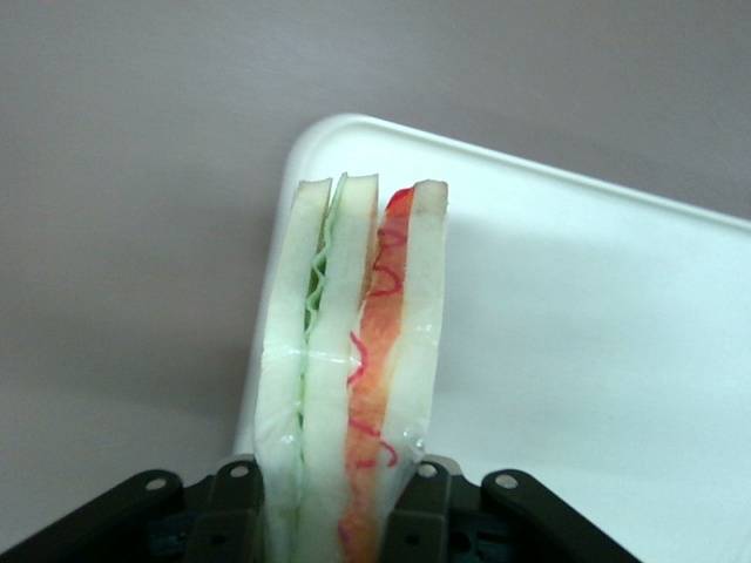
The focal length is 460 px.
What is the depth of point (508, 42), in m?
0.23
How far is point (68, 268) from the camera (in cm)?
25.4
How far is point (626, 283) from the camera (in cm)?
26.4
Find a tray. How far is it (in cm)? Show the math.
Position in the image: (595, 358)
Endpoints: (487, 472), (570, 173)
Size in pixels = √((570 − 487)² + (472 − 173)²) = 310 px
Physical size ≈ 19.2 cm
Distance from the camera = focal length × physical size / size in pixels = 460 × 19.2 / 310 = 28.5 cm
